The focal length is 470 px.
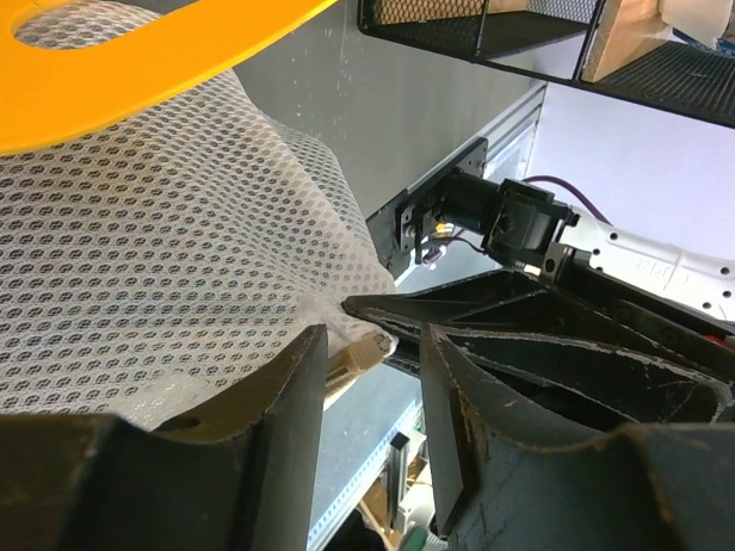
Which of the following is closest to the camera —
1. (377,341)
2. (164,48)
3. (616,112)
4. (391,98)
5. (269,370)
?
(269,370)

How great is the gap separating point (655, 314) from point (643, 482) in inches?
5.83

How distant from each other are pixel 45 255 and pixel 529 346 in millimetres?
147

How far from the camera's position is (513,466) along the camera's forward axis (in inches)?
1.95

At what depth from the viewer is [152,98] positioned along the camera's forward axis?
112mm

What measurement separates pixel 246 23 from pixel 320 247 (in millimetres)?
83

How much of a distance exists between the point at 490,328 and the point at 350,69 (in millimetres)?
248

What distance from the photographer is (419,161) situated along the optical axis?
497mm

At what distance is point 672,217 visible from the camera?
740 millimetres

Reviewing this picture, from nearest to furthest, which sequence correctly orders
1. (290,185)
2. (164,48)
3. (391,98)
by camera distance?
(164,48)
(290,185)
(391,98)

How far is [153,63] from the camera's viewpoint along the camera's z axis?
0.119m

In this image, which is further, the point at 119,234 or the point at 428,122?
the point at 428,122

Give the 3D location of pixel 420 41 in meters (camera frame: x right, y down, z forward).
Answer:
(0.036, -0.158, 0.312)

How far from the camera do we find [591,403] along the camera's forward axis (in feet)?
0.483

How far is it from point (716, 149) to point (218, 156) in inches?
29.83

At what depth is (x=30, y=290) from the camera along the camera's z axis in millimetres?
121

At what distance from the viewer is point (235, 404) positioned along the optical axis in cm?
8.3

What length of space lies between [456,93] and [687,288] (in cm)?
30.2

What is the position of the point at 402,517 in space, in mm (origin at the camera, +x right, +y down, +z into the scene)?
(79, 542, 1038)

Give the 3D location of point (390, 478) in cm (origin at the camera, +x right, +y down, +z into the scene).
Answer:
(4.6, 40.7, 92.8)

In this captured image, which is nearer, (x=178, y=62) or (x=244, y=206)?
(x=178, y=62)

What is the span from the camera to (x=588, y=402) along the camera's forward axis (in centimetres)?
14.7

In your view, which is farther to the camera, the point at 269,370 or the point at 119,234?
the point at 119,234
